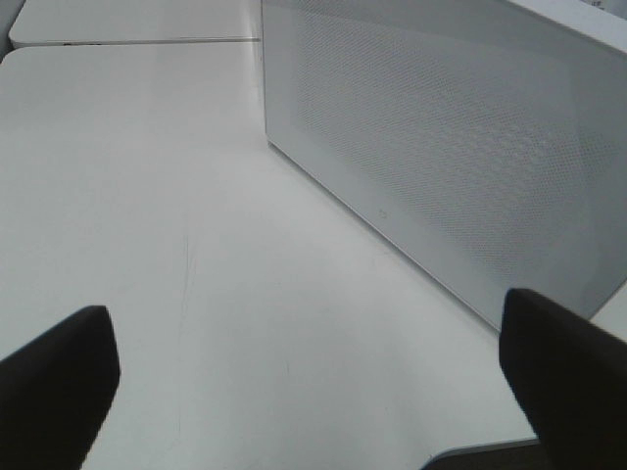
- foreground pick, the point at (31,295) vs the point at (532,169): The point at (532,169).
- range to the point at (594,108): 0.249 metres.
- the point at (496,429) distance from lens: 0.357 metres.
- farthest of the point at (190,163) and the point at (197,445): The point at (190,163).
- the point at (136,265) range from camera: 0.440 metres.
- Euclidean distance the point at (496,429) to the point at (594,108): 0.238 metres.
- distance the point at (31,295) to the point at (190,163): 0.201 metres.
- the point at (532,169) ↔ the point at (136,265) distance: 0.335 metres.
